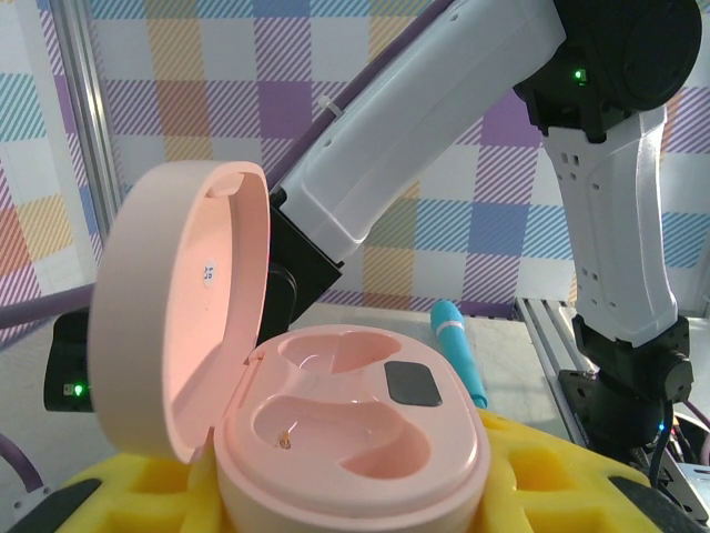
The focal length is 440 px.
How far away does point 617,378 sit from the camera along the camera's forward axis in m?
0.396

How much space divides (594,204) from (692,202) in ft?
1.601

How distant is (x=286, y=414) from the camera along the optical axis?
7.6cm

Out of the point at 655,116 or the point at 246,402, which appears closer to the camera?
the point at 246,402

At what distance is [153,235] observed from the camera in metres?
0.062

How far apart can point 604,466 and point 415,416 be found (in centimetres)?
3.3

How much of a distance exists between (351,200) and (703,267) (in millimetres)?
718

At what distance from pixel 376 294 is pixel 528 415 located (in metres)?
0.362

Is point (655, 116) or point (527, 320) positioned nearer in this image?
point (655, 116)

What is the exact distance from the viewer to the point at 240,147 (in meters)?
0.729

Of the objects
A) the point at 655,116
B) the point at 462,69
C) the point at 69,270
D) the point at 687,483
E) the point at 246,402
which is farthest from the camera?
the point at 69,270

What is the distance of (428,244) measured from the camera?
28.99 inches

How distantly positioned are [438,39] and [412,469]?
0.705 ft

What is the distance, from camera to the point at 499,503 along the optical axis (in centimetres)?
6.5

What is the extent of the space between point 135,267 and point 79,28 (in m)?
0.822

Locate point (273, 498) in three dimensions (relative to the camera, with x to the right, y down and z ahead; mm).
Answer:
(-11, 33, 62)

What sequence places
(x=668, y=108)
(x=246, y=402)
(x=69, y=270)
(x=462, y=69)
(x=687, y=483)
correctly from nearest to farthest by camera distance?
(x=246, y=402) → (x=462, y=69) → (x=687, y=483) → (x=668, y=108) → (x=69, y=270)

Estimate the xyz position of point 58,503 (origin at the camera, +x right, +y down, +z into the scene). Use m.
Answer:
(-0.043, 0.035, 0.064)

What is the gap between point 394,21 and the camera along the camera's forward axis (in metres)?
0.624

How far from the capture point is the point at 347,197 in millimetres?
234

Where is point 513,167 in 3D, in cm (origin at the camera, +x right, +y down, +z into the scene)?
(25.3, -15.5, 66.9)

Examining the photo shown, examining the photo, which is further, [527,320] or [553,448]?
[527,320]

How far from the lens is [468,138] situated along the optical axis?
662 millimetres
